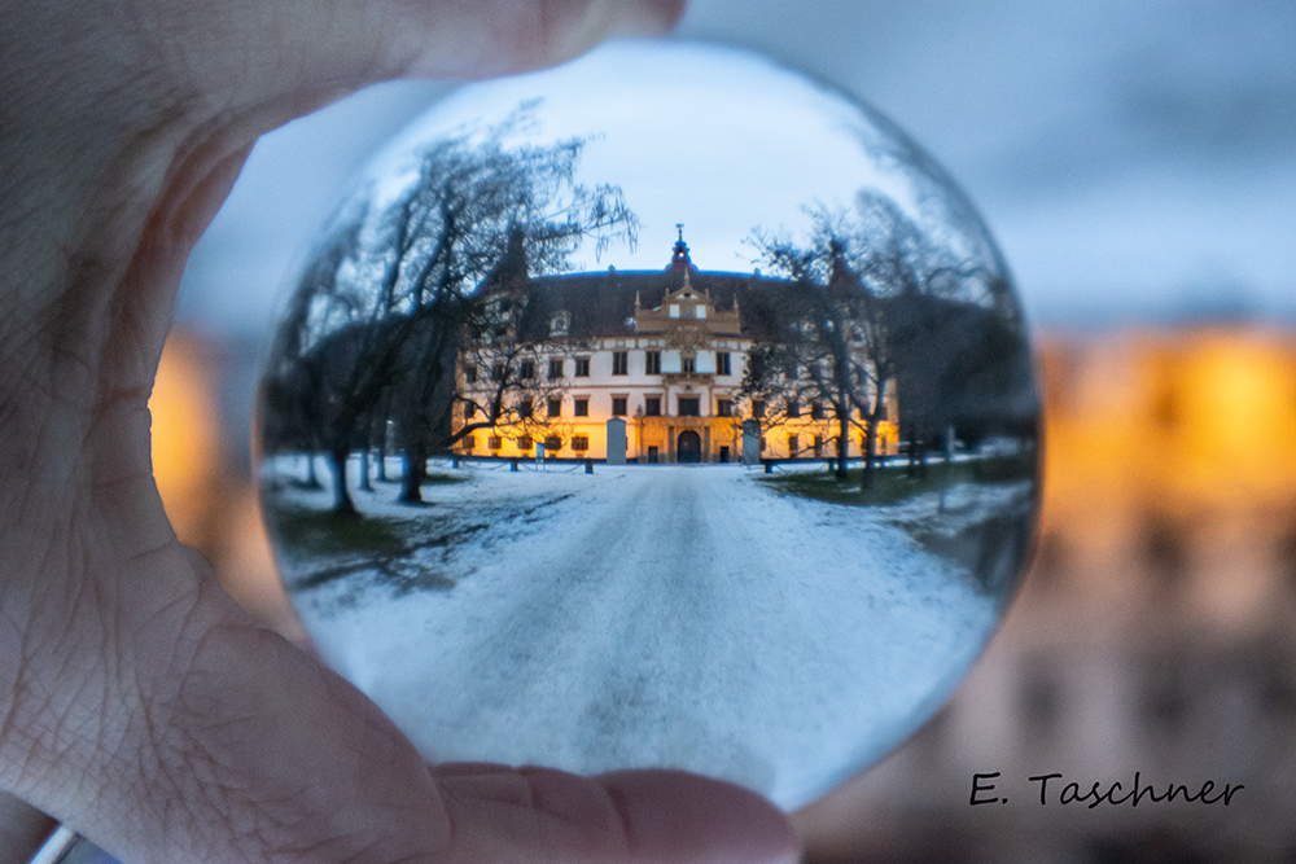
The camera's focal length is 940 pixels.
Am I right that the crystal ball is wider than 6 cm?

yep

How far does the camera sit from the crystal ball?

The crystal ball has a depth from the camera of 9.4 cm.

